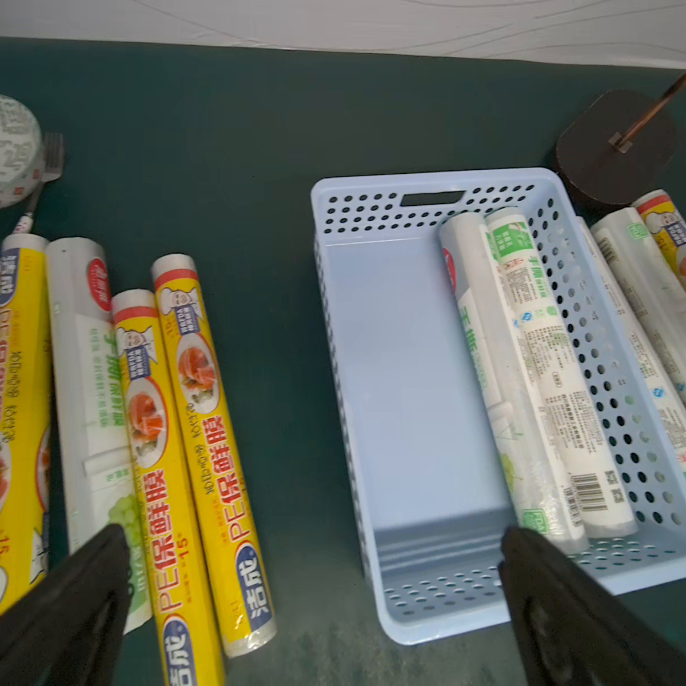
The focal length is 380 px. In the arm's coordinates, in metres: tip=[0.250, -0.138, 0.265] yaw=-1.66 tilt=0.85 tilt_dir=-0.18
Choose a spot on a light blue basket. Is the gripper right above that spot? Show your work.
Light blue basket: pixel (431, 496)
Where the gripper would land: (290, 511)
Error right in the picture ≈ 0.125 m
Error up in the picture ≈ 0.011 m
Picture right, in the arm's axes = (cos(yaw), sin(yaw)) = (cos(-1.66), sin(-1.66)) = (-0.089, -0.996)
Picture up, in the arm's axes = (-sin(yaw), cos(yaw)) = (0.996, -0.089)
Move = error right · picture right + error up · picture up = 0.125 · (-0.089, -0.996) + 0.011 · (0.996, -0.089) = (0.000, -0.125) m
New position = tip + move = (0.250, -0.138) + (0.000, -0.125) = (0.250, -0.263) m
Length of the move = √(0.000² + (-0.125)²) = 0.125 m
Lined up (within 0.02 m)? 0.125 ≥ 0.02, so no
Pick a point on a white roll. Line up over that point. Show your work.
White roll: pixel (549, 361)
Where the gripper would land: (290, 511)
Error right in the picture ≈ 0.229 m
Error up in the picture ≈ 0.117 m
Picture right, in the arm's axes = (cos(yaw), sin(yaw)) = (cos(-1.66), sin(-1.66)) = (-0.089, -0.996)
Picture up, in the arm's axes = (-sin(yaw), cos(yaw)) = (0.996, -0.089)
Move = error right · picture right + error up · picture up = 0.229 · (-0.089, -0.996) + 0.117 · (0.996, -0.089) = (0.096, -0.238) m
New position = tip + move = (0.250, -0.138) + (0.096, -0.238) = (0.346, -0.376) m
Length of the move = √(0.096² + (-0.238)²) = 0.257 m
Lined up before the move (within 0.02 m)? 0.257 ≥ 0.02, so no
